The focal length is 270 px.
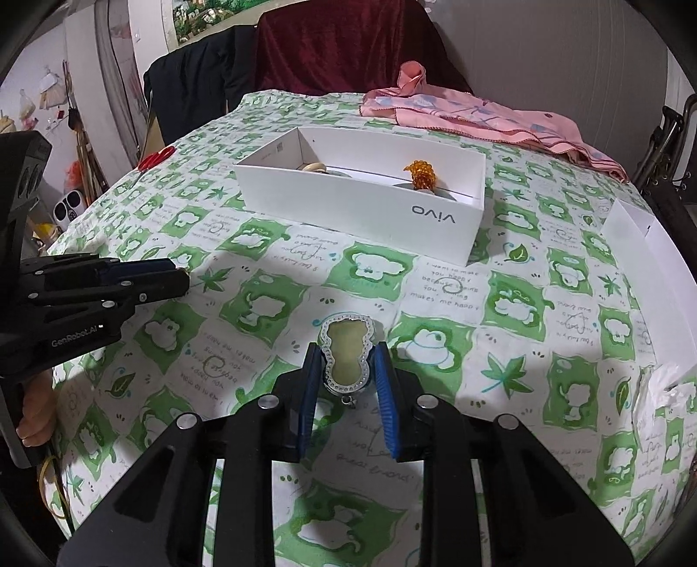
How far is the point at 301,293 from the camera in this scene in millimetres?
156

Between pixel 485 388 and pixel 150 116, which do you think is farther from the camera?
pixel 150 116

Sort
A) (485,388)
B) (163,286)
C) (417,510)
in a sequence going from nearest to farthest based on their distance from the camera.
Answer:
(417,510) → (485,388) → (163,286)

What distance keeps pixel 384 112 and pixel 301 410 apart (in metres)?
0.43

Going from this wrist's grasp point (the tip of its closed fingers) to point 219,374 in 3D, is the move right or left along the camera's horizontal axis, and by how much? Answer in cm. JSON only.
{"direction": "left", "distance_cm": 6.8}

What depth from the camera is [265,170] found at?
177 millimetres

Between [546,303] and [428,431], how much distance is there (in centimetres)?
13.0

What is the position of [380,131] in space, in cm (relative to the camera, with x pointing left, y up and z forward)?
(-4.9, 22.0, 33.5)

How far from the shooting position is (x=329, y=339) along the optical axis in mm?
132

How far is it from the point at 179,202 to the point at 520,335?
33.2cm

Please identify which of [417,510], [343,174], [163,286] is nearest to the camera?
[417,510]

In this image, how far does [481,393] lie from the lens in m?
0.11

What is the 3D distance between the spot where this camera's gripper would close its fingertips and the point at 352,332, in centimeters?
1.4

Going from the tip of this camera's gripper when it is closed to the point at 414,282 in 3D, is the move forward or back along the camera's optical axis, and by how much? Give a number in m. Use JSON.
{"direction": "forward", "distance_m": 0.026}

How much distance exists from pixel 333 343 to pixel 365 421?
0.04m

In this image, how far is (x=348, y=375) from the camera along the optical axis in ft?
0.39

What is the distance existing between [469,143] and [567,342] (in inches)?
11.74

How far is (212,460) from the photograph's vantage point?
0.194 feet

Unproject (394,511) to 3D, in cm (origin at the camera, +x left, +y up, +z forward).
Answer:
(-1.9, -9.2, 7.9)

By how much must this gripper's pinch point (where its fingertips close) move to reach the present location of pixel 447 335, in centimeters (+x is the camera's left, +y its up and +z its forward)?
(-5.2, 1.1, 0.2)

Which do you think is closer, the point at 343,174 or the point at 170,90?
the point at 343,174

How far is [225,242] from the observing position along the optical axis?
0.19 meters

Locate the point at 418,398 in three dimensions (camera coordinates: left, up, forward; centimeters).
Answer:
(-2.2, -3.5, 7.5)

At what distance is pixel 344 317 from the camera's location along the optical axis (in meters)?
0.14

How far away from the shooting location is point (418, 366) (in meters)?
0.12

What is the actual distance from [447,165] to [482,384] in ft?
0.58

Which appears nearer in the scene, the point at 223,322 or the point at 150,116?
the point at 223,322
